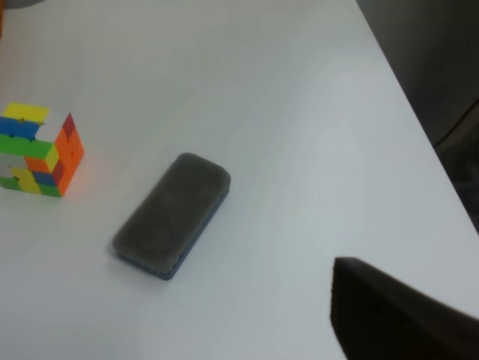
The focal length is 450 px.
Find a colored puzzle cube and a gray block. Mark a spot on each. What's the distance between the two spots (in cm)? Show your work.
Colored puzzle cube: at (41, 150), depth ≈ 35.8 cm
Gray block: at (173, 214), depth ≈ 37.8 cm
Offset in the image plane ≈ 11.2 cm
Depth offset = 37.8 - 35.8 = 2.0 cm
Distance = √(offset in the image plane² + depth offset²) = √(11.2² + 2.0²) = 11.4 cm
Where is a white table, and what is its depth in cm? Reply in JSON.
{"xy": [269, 98], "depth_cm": 50.0}
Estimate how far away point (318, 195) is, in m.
0.430
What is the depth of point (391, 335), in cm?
9.3
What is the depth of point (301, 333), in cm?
35.3
